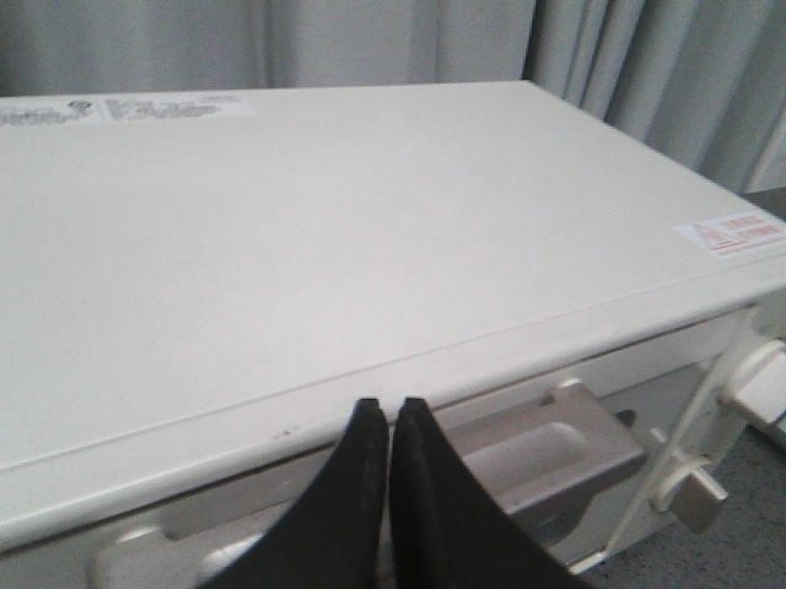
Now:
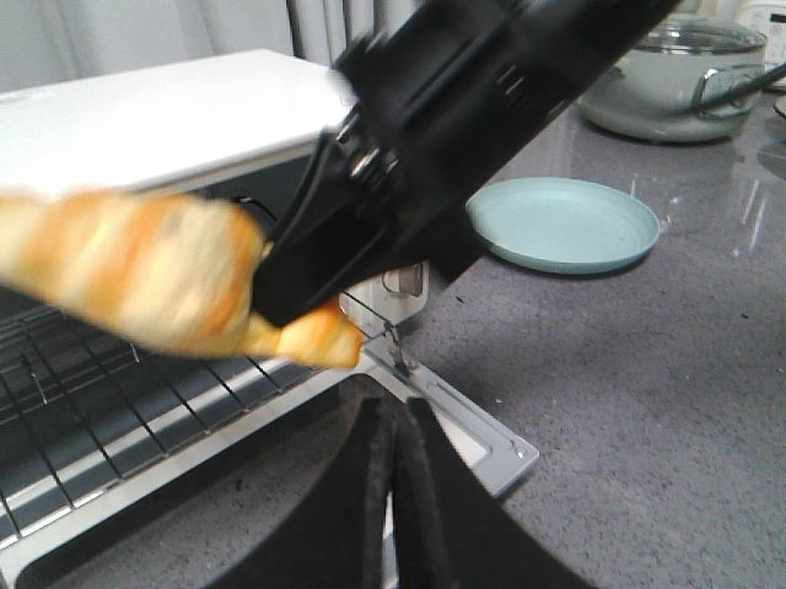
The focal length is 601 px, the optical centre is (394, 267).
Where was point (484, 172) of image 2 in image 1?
moved
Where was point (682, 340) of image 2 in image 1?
out of view
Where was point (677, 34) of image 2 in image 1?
out of view
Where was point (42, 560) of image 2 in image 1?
out of view
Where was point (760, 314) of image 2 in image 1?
out of view
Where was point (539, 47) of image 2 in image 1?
moved
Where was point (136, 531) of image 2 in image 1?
out of view
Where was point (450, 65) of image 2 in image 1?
out of view
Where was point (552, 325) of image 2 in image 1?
out of view
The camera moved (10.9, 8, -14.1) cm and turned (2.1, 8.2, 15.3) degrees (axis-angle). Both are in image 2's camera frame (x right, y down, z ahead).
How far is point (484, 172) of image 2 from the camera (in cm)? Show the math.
In image 1: it moved, so can't triangulate
Estimated depth ≈ 22.7 cm
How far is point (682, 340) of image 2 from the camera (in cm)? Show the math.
In image 1: out of view, so can't triangulate
Estimated depth ≈ 49.4 cm
